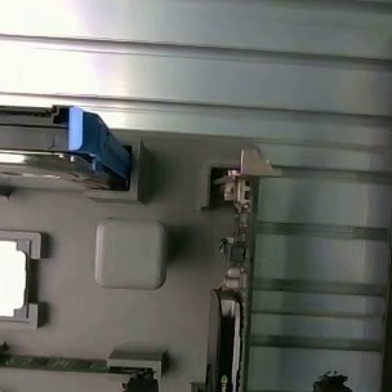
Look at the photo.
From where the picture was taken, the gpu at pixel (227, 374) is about 26.9 centimeters away.
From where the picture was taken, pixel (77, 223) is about 35.0 centimeters away.
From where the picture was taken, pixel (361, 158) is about 35.6 centimeters away.
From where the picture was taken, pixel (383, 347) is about 33.4 centimeters away.
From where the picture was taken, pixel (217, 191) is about 32.3 centimeters away.
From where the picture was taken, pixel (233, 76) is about 36.2 centimeters away.
